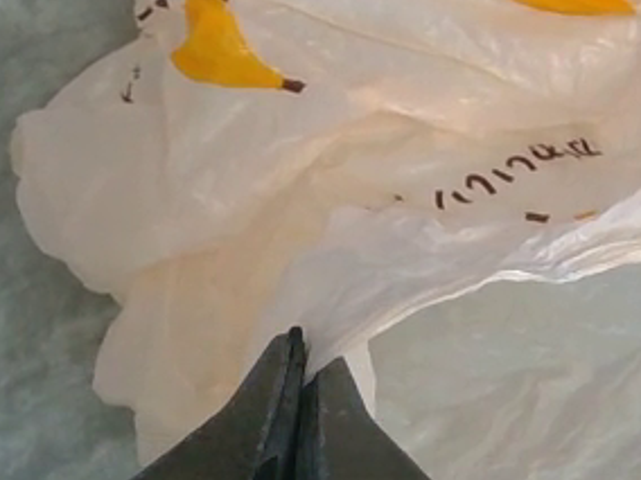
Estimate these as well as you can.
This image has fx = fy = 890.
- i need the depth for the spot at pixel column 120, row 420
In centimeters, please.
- About 32.7 cm.
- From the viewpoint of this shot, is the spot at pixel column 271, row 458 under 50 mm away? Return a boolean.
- False
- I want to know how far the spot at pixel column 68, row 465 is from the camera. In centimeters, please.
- About 31.8 cm.
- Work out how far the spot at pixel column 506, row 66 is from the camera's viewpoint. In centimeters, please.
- About 22.0 cm.
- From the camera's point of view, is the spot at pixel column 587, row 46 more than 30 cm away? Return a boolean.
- False
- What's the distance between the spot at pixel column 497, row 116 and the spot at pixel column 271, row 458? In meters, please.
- About 0.144 m.
